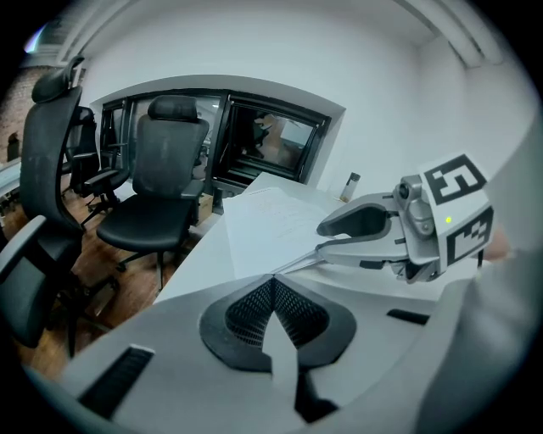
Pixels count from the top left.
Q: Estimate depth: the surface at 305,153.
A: 118.3 cm
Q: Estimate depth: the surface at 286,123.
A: 151.4 cm
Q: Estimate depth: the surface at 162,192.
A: 72.7 cm
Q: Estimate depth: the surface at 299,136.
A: 156.8 cm
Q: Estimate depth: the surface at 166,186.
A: 72.2 cm
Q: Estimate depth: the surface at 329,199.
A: 70.7 cm
